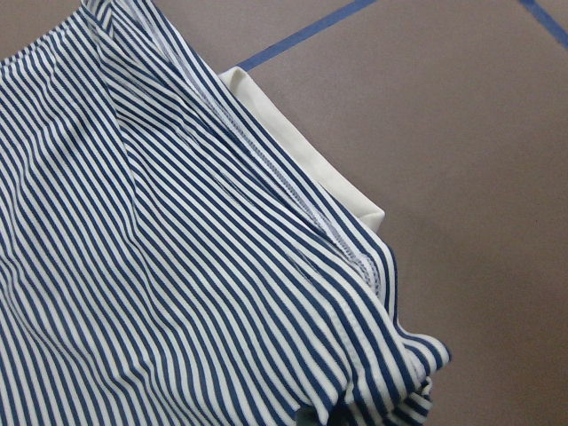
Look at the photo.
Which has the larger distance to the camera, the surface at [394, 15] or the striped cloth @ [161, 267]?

The farther one is the surface at [394, 15].

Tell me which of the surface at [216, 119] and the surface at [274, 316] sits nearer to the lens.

The closer one is the surface at [274, 316].

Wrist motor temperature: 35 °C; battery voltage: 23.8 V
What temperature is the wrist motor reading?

The wrist motor is reading 35 °C.

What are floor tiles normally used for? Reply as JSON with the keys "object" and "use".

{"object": "floor tiles", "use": "covering a floor with a hard, easy-to-clean surface"}

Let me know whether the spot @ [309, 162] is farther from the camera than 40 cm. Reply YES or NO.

NO.

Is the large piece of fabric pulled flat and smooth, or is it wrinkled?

The fabric is wrinkled, with creases and bunched-up folds.

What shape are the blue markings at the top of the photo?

Straight, narrow strips

